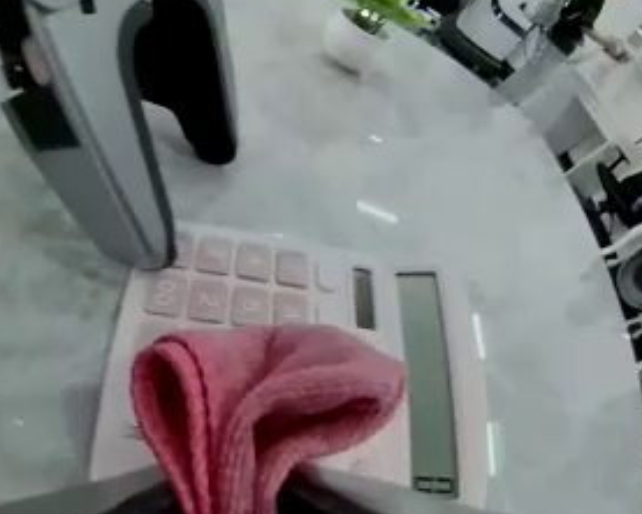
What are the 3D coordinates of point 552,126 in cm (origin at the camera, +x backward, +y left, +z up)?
(-298.7, -214.4, 120.3)

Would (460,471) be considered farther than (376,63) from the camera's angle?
No

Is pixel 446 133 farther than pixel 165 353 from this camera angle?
Yes

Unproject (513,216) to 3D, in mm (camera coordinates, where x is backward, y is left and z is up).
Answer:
(-360, -202, 44)

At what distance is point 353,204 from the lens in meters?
0.234

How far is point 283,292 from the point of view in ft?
0.483

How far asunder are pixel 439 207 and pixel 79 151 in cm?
26.2

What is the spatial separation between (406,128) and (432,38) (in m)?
3.900

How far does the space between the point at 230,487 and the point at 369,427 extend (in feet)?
0.135

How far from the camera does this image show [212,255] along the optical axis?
145 millimetres

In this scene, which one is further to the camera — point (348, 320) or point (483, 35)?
point (483, 35)

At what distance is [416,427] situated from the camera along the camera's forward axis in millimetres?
135

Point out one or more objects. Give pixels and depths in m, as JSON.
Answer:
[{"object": "calculator", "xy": [251, 276], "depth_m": 0.146}, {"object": "cloth", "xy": [251, 434], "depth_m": 0.078}]

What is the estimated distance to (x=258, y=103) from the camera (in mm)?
240

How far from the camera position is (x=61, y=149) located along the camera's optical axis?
8.2 centimetres

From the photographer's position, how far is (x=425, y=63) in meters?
0.470

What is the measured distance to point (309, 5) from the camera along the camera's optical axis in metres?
0.394

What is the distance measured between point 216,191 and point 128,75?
98mm
